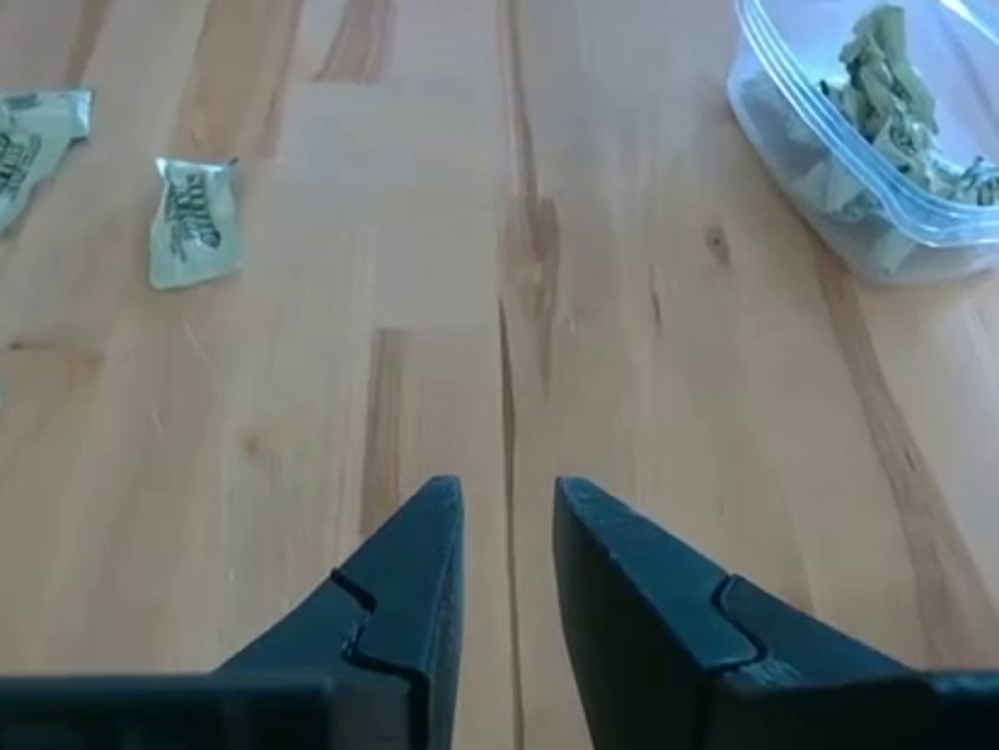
State whether the tub at 927,122 lies to the right or left of the loose sachets as seen in the image. -> right
Please say whether the loose sachets is too wide for gripper fingers that open to 2 cm. Reply YES or NO. -> YES
